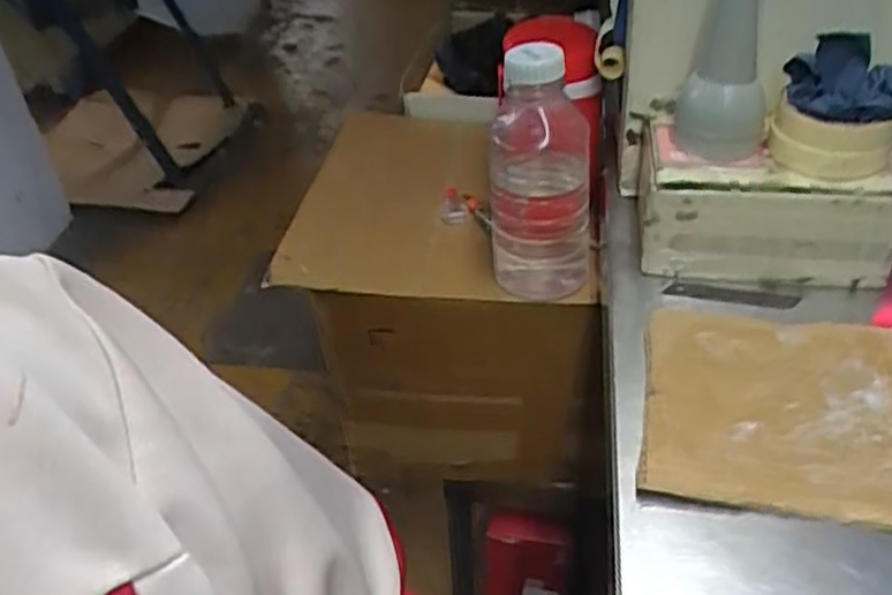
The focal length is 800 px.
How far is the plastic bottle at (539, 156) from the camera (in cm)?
69.3
